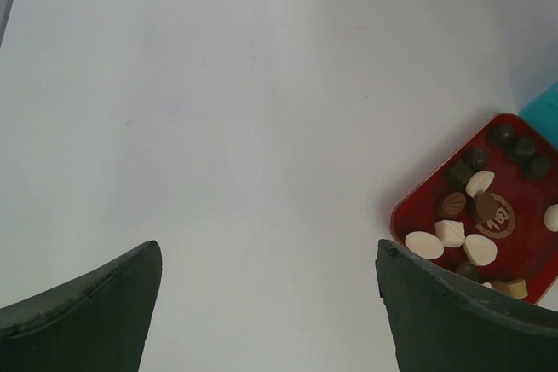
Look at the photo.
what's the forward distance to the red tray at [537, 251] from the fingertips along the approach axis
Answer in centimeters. 13.6 centimeters
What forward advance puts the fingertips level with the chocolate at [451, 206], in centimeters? 17.1 centimeters
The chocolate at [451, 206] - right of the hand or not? yes
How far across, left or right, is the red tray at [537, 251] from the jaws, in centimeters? 30.1 centimeters right
